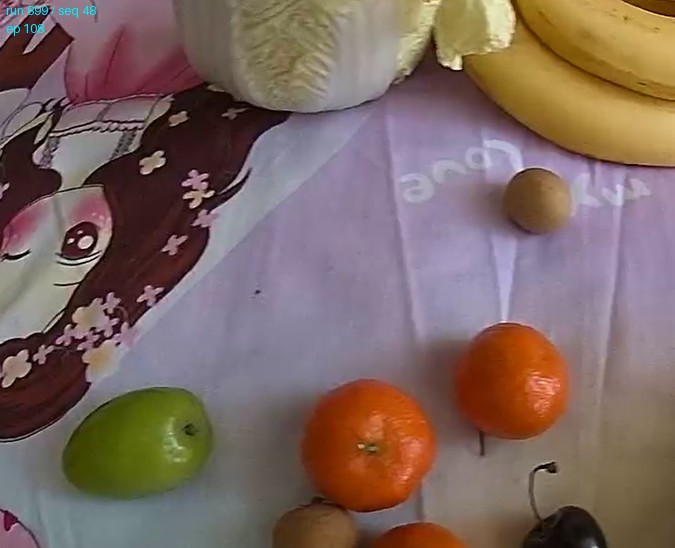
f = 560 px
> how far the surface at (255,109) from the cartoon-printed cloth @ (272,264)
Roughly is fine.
92 mm.
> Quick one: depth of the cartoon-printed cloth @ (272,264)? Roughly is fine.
212 mm.
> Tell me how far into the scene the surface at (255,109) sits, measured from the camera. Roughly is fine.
260 mm.
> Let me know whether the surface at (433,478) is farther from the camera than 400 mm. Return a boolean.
False
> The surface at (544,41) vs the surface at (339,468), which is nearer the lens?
The surface at (339,468).
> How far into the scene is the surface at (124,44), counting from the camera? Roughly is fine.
309 mm.
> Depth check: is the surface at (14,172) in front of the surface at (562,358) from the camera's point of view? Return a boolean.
False
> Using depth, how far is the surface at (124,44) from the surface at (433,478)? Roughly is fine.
303 mm.
